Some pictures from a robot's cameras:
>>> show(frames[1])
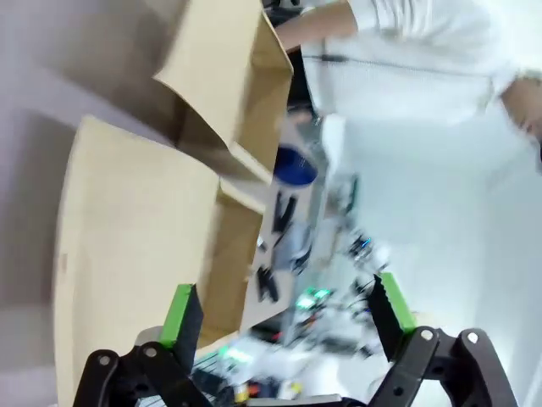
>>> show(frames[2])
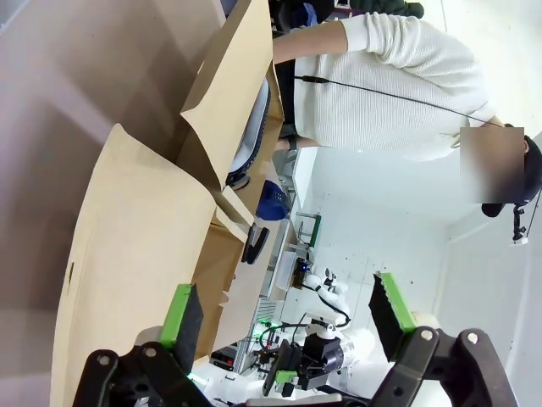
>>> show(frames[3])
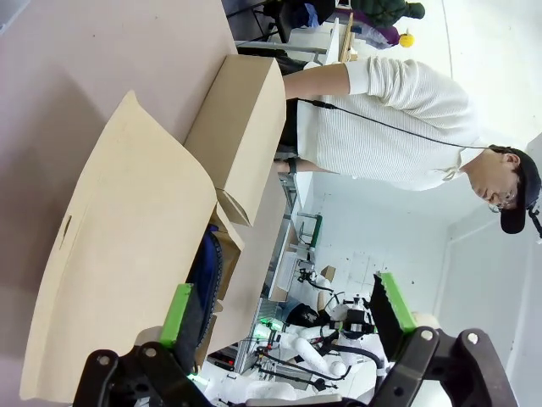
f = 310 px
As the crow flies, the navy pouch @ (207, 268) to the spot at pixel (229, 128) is 0.20 m.
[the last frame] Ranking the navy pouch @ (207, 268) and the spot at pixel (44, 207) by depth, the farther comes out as the navy pouch @ (207, 268).
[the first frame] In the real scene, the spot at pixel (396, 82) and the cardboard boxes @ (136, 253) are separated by 0.73 m, point to point.
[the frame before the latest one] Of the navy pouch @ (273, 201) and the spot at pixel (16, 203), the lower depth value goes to the spot at pixel (16, 203).
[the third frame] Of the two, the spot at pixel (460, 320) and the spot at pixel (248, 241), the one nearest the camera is the spot at pixel (248, 241).
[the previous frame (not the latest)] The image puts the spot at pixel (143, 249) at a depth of 0.26 m.
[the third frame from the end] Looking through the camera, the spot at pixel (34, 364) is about 0.22 m away.
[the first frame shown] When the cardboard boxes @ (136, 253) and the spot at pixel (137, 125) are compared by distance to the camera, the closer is the cardboard boxes @ (136, 253).
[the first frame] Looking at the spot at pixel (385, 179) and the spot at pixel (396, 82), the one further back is the spot at pixel (385, 179).
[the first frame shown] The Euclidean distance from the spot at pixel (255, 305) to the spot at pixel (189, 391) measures 0.77 m.
